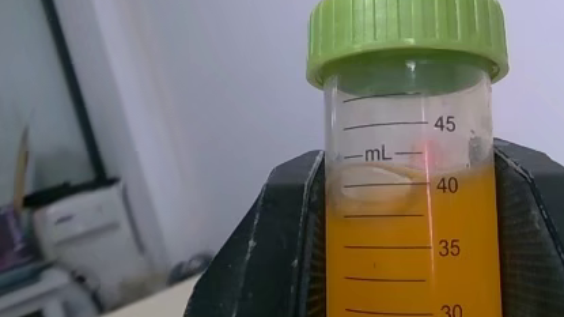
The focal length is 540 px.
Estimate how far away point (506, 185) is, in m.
0.09
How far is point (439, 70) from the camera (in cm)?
8.1
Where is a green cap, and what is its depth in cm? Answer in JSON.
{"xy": [396, 12], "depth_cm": 7.8}
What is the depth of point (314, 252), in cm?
7.2
